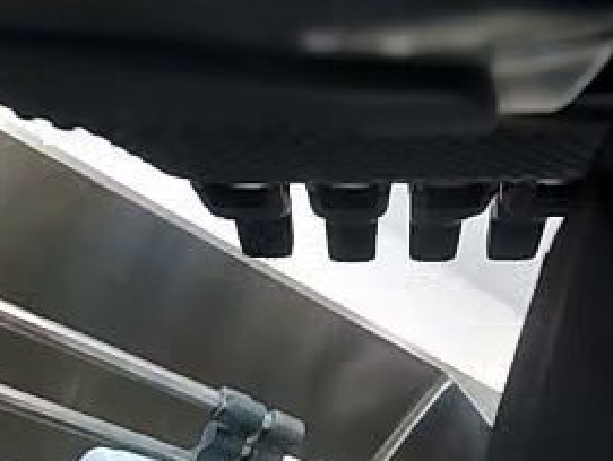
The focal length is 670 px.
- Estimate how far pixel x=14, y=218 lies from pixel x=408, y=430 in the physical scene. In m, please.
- 0.287m
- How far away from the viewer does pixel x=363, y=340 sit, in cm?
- 44.6cm
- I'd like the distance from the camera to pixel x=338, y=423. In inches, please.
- 17.7in
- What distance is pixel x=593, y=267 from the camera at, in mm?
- 52mm
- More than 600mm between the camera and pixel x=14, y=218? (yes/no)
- no
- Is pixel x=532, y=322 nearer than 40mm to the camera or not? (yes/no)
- no
